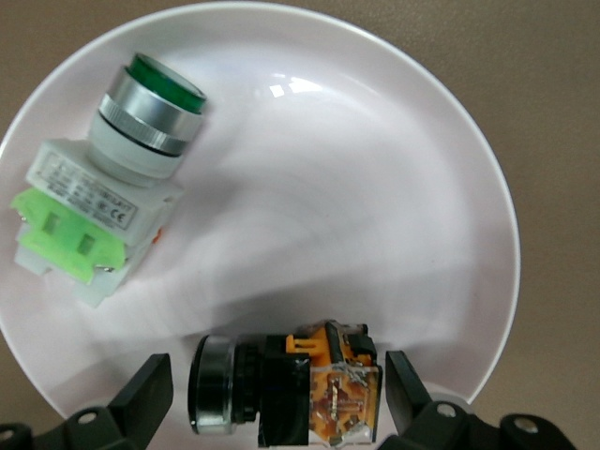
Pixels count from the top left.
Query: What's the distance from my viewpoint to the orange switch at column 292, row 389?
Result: 0.126 m
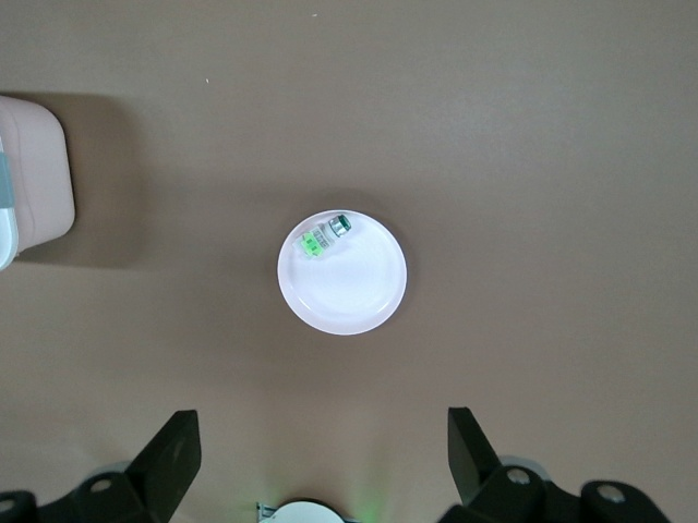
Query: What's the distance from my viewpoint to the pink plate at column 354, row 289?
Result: 0.619 m
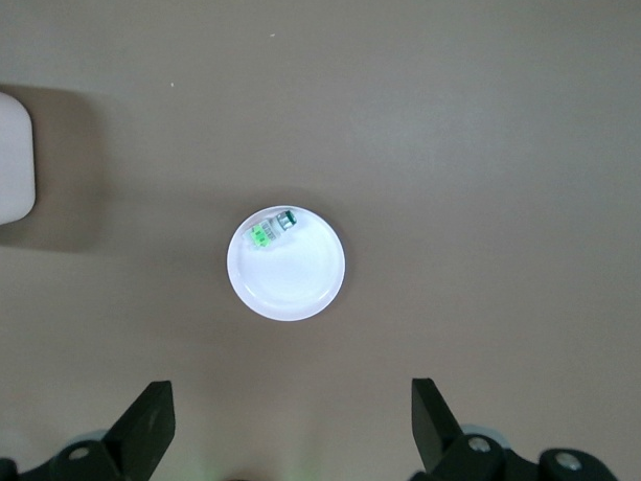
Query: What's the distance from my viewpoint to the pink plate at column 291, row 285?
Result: 0.652 m
